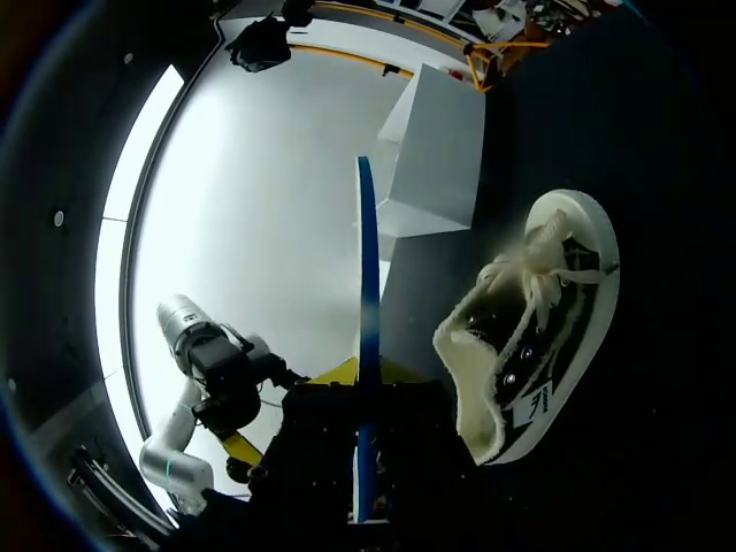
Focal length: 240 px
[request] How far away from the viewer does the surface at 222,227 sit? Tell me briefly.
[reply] Looks like 137.0 cm.
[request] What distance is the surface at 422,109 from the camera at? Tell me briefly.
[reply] Estimated at 31.7 cm.
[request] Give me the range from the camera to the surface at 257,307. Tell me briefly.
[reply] I'd say 149.2 cm.
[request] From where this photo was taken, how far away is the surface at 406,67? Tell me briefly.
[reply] 129.2 cm, roughly.
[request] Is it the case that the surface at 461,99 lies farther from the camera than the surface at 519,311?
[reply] Yes.
